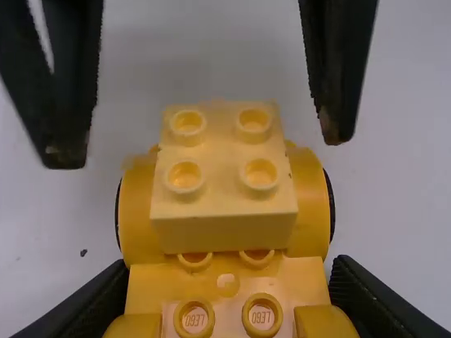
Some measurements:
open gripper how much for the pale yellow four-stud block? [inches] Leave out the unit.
1.3
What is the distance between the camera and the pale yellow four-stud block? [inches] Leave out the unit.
3.0
